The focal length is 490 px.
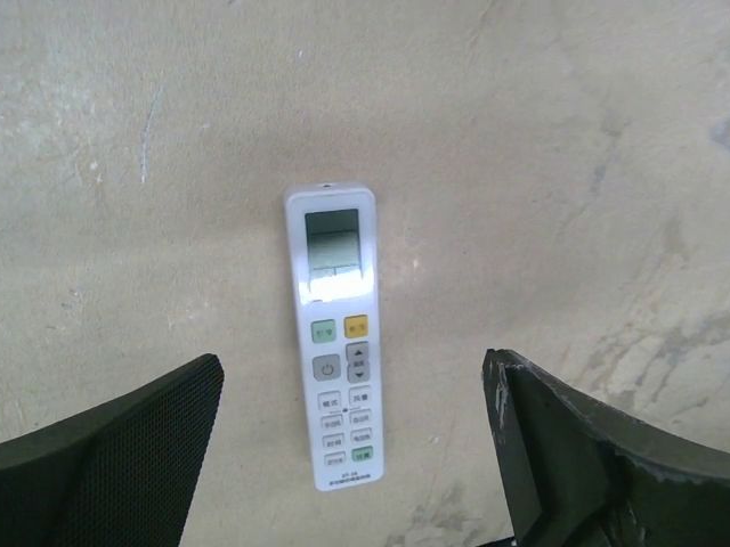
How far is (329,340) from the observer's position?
0.689ft

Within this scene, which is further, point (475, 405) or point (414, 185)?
point (475, 405)

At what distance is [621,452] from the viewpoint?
73 millimetres

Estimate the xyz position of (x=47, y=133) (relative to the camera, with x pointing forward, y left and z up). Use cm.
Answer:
(18.0, 11.4, 5.0)

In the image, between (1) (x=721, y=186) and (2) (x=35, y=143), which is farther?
(1) (x=721, y=186)

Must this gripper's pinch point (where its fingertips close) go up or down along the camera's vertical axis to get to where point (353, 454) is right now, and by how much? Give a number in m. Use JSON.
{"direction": "down", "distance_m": 0.061}

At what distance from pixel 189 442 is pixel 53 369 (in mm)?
124

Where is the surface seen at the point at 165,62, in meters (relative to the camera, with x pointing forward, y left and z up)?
(0.180, 0.072, 0.077)

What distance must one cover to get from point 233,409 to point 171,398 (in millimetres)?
131

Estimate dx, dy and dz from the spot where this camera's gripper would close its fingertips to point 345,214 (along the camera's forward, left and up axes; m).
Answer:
(0.047, 0.006, 0.049)

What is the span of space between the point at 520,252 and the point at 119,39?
190 millimetres

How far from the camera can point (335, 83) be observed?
19.5 centimetres

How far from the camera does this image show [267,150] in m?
0.198

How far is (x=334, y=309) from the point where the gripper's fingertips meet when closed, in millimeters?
60

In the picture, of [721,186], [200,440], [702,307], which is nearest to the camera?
[200,440]

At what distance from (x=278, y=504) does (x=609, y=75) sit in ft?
0.884

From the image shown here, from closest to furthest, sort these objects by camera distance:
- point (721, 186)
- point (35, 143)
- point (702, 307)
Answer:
point (35, 143)
point (721, 186)
point (702, 307)

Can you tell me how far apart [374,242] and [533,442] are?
4.31 inches

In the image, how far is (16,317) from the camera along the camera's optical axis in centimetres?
19.9

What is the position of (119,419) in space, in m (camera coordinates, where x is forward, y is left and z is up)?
(0.091, 0.045, -0.027)

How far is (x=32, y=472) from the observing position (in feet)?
0.222

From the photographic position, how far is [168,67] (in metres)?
0.181

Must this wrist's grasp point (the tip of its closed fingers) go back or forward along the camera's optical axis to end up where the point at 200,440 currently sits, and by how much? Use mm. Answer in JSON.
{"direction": "back", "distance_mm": 20}

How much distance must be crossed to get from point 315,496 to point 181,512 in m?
0.161

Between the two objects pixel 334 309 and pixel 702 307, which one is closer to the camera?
pixel 334 309

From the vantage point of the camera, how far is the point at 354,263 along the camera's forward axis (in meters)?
0.203

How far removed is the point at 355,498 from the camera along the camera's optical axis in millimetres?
273
